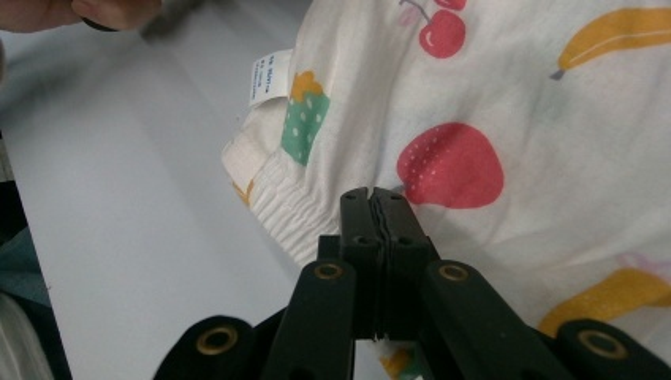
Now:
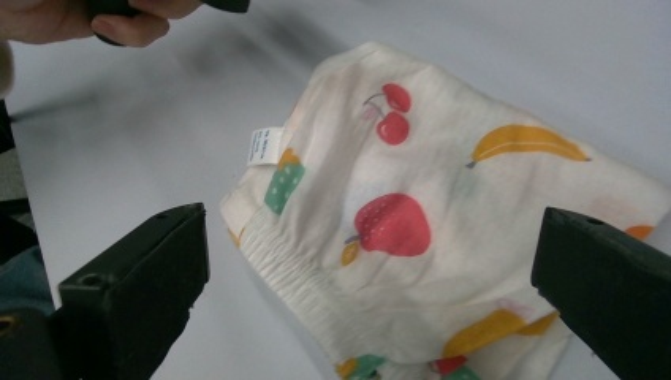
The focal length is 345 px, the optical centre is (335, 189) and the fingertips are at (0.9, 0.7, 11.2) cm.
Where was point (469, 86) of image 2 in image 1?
out of view
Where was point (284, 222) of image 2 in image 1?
[311, 175]
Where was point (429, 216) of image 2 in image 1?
[500, 150]
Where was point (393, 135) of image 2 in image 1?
[443, 44]
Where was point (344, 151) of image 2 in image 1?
[378, 71]
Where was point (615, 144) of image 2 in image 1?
out of view
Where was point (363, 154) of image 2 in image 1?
[403, 74]
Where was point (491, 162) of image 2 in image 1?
[589, 68]
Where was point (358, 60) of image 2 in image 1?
out of view
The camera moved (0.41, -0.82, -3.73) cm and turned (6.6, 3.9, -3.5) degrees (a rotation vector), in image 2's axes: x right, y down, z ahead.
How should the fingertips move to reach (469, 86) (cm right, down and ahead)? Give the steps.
Match in image 1: out of view, so can't triangulate
Depth: about 16.7 cm
Right of the camera = (x - centre x) * depth / focal length = (469 - 335) * 16.7 / 345 = 6.5 cm
Down from the camera = (y - centre y) * depth / focal length = (86 - 189) * 16.7 / 345 = -5.0 cm
From the fingertips = (right, down, depth) - fingertips = (6.5, -5.0, 16.7) - (0.9, 0.7, 11.2) = (5.6, -5.7, 5.5) cm
Between the fingers? no
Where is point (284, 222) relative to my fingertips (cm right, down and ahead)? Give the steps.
Match in image 1: (311, 175)
Lens distortion: small
Without the rotation = (311, 175) rotated by (-6.6, -3.9, 3.5) degrees = (287, 213)
Shift in y = 213 - 222 = -9 px, too small to triangulate
Depth: about 15.2 cm
Right of the camera = (x - centre x) * depth / focal length = (284 - 335) * 15.2 / 345 = -2.2 cm
Down from the camera = (y - centre y) * depth / focal length = (222 - 189) * 15.2 / 345 = 1.5 cm
From the fingertips = (right, down, depth) - fingertips = (-2.2, 1.5, 15.2) - (0.9, 0.7, 11.2) = (-3.1, 0.8, 4.0) cm
Between the fingers? no
